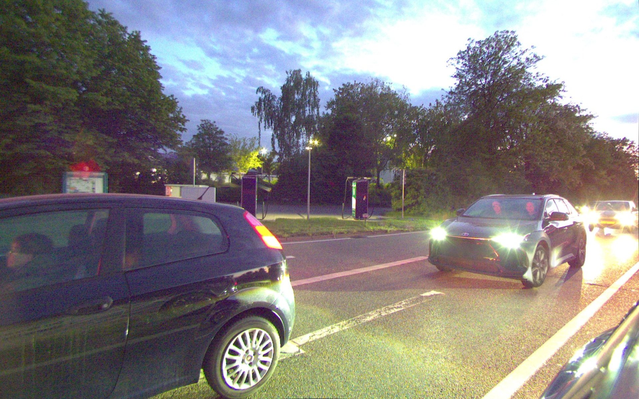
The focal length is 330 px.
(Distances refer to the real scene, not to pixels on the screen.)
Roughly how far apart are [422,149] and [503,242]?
171ft

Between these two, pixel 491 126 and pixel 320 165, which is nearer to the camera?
pixel 491 126

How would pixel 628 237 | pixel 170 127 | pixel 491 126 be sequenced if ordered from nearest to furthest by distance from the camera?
pixel 628 237 → pixel 170 127 → pixel 491 126

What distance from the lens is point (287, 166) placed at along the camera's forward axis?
34.8 m

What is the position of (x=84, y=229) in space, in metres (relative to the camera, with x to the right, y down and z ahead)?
(-1.48, 0.21, 2.12)

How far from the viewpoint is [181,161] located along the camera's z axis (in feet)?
115

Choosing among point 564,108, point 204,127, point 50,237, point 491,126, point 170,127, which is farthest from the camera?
point 204,127

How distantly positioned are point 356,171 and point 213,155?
20315mm

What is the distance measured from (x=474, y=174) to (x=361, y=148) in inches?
529

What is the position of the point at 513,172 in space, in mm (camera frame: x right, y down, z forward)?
(17539, -1948, 29184)

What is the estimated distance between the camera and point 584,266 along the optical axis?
7.30m

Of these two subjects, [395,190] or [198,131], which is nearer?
[395,190]

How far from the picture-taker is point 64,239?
2.04 metres

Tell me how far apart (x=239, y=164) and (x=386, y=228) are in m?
59.6

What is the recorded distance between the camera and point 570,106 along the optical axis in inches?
1409

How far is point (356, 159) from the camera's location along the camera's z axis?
4100cm

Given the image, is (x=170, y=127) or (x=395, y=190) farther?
(x=395, y=190)

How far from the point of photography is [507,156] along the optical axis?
3137 centimetres

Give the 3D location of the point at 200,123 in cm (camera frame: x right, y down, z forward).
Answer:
(-1593, -965, 4586)

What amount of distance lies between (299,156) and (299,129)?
154 inches

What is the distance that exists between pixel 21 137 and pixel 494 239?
21.1 meters

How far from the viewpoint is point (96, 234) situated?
204 centimetres

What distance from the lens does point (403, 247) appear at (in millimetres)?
9866
